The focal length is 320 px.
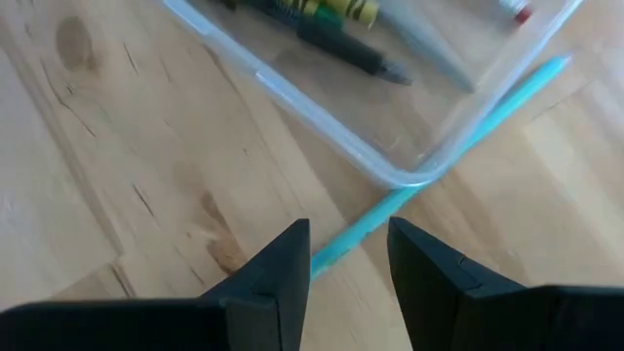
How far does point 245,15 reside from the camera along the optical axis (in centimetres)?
15.1

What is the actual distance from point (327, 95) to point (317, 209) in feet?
0.171

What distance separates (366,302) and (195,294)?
73 mm

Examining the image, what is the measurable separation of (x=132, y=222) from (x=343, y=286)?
0.318 ft

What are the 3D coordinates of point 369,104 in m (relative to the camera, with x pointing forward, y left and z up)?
(0.144, -0.023, 0.034)

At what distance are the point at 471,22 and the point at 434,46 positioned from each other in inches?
0.85

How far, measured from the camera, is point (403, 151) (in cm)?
14.0

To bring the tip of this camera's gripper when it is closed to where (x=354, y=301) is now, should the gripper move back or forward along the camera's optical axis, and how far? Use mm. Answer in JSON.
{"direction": "forward", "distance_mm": 23}

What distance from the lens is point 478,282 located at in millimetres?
61

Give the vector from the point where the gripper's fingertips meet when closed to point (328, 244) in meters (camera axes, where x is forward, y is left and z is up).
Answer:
(0.027, 0.006, -0.010)

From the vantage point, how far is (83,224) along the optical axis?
140 mm

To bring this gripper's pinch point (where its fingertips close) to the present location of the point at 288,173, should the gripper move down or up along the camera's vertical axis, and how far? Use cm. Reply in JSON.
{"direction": "up", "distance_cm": 2.1}

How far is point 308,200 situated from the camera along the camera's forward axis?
0.139 metres

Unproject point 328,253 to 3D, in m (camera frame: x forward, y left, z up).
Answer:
(0.134, -0.005, -0.031)

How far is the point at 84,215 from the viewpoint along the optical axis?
0.462 feet

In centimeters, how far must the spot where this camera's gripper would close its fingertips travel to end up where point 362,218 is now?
2.9

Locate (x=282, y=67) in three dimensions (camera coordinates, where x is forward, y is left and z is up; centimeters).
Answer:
(14.7, 1.6, 5.2)

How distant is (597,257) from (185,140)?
185 mm

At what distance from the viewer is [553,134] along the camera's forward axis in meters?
0.140

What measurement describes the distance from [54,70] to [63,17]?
1.11 inches

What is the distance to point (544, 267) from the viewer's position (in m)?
0.132

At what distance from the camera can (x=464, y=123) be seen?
0.142 m
